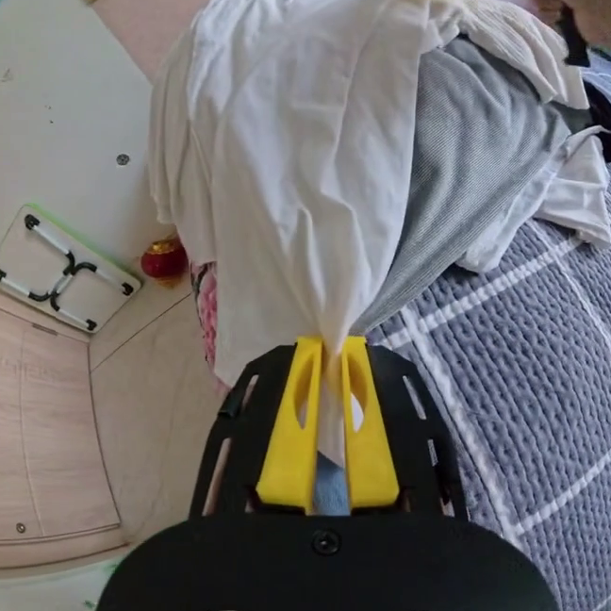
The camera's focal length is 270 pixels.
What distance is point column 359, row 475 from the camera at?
6.1 cm.
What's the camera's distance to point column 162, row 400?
90.8 cm.
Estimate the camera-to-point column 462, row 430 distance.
18.5 cm.
